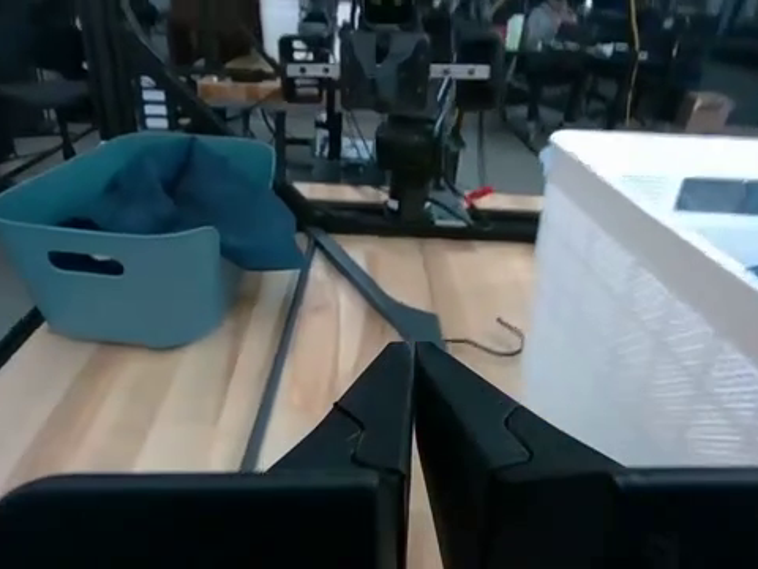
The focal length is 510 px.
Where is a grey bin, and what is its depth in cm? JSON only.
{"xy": [157, 307], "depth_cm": 41.8}
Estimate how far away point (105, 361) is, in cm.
43.0
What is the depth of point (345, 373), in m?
0.440
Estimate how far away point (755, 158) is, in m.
0.346
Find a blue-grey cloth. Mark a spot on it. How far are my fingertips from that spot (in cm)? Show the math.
Where the fingertips would meet: pixel (422, 369), depth: about 10.9 cm
Blue-grey cloth: pixel (180, 190), depth: about 46.1 cm
Forward = object depth - fingertip depth = 46.1 - 10.9 = 35.2 cm
Right of the fingertips: about -18.4 cm
Down from the fingertips: about -10.1 cm
Straight-line distance = sqrt(forward^2 + right^2 + down^2) = sqrt(35.2^2 + (-18.4)^2 + (-10.1)^2) = 41.0 cm
